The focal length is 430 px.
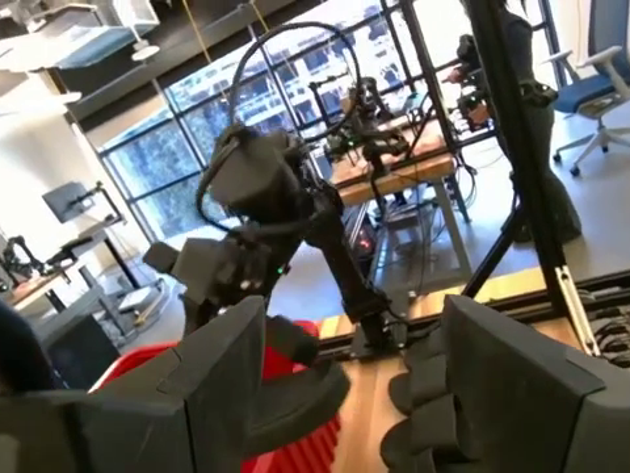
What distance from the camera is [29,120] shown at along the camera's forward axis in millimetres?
5187

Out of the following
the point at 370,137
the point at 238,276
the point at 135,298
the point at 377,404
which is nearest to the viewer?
the point at 238,276

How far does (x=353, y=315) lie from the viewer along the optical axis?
2.830 feet

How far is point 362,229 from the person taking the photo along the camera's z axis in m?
3.006

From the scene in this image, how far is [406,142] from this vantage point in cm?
209.2

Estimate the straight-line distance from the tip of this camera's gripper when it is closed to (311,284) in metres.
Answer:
3.346

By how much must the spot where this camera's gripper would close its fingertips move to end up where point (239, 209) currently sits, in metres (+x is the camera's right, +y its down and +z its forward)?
(-0.073, -0.042, 0.243)

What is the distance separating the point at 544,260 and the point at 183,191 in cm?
564.7

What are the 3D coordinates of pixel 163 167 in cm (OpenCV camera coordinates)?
(-207.1, -94.1, 581.2)

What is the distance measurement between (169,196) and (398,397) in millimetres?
5690

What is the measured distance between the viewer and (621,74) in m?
2.842

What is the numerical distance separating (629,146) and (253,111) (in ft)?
12.725

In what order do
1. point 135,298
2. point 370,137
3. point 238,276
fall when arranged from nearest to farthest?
1. point 238,276
2. point 370,137
3. point 135,298

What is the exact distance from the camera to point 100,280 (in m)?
4.784

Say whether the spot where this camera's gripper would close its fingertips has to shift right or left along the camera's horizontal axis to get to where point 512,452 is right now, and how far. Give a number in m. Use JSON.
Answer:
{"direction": "right", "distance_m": 0.025}

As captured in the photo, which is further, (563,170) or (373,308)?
(563,170)

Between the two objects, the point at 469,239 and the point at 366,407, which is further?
the point at 469,239

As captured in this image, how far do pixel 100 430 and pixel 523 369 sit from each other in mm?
63

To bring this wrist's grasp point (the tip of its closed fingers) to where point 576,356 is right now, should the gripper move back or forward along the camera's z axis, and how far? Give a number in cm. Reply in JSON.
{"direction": "back", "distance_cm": 3.9}

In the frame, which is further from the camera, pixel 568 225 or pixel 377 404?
pixel 568 225

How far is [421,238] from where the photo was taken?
2.986 meters

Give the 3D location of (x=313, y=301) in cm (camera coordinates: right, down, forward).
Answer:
(-1.5, 48.4, 316.9)

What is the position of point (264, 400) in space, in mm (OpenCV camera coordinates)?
(-40, 130, 336)

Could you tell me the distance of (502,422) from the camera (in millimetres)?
78

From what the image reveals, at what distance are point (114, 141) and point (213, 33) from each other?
1.996 metres

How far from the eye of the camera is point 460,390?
0.095 m

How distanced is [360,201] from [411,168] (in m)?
0.296
